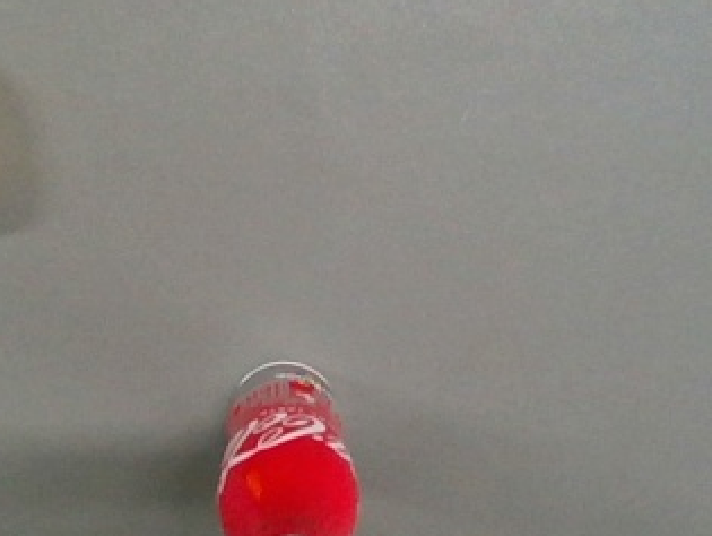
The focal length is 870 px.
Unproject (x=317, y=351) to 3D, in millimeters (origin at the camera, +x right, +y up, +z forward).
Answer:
(-19, -40, 409)

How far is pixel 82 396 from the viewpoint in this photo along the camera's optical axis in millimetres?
399

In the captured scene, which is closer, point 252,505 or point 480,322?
point 252,505

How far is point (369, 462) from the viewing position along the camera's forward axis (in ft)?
1.376

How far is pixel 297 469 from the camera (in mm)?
287

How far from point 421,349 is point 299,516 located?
16.0 centimetres

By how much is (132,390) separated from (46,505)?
0.073 m

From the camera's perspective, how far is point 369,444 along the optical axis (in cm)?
41.8

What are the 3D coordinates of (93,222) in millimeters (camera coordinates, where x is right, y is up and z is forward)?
(-119, 20, 389)

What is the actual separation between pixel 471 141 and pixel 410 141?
0.028 m

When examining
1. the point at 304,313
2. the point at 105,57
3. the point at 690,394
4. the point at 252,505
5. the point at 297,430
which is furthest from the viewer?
the point at 690,394

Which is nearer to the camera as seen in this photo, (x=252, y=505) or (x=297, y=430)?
(x=252, y=505)

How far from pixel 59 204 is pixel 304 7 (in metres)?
0.139

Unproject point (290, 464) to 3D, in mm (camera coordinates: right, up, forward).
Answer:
(-22, -66, 288)

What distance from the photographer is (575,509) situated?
435mm

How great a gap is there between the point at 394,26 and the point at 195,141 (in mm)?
101

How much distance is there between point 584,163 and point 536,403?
0.115 metres

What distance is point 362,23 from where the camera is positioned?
39.2 centimetres

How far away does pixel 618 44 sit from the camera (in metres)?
0.406

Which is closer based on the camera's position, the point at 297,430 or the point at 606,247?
the point at 297,430

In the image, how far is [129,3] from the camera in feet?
1.244

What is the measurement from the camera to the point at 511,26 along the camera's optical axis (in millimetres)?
400

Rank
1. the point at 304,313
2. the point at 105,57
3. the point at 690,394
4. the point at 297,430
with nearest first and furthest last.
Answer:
1. the point at 297,430
2. the point at 105,57
3. the point at 304,313
4. the point at 690,394
